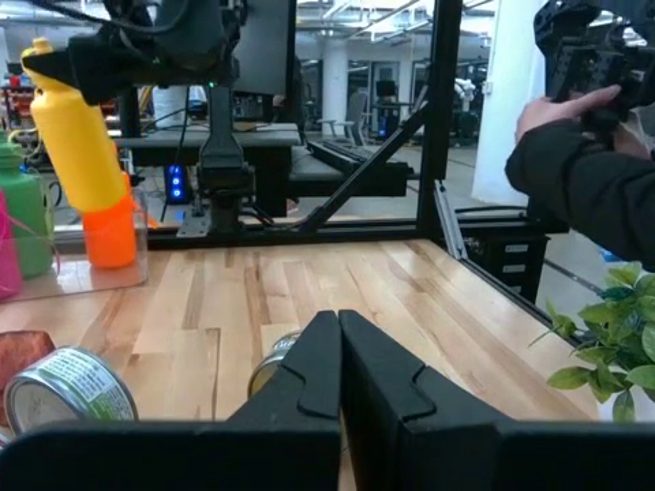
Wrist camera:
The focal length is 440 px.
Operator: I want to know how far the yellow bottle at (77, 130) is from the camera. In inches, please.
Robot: About 19.8 in.
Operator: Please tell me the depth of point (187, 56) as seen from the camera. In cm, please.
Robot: About 40.8 cm.
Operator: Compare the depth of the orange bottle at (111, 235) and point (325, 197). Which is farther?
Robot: Point (325, 197).
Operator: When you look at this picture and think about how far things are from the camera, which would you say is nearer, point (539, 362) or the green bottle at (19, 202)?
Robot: Point (539, 362).
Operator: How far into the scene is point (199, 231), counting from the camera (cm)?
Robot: About 74.6 cm.
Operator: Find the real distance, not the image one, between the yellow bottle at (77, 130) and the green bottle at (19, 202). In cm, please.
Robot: About 13.7 cm.
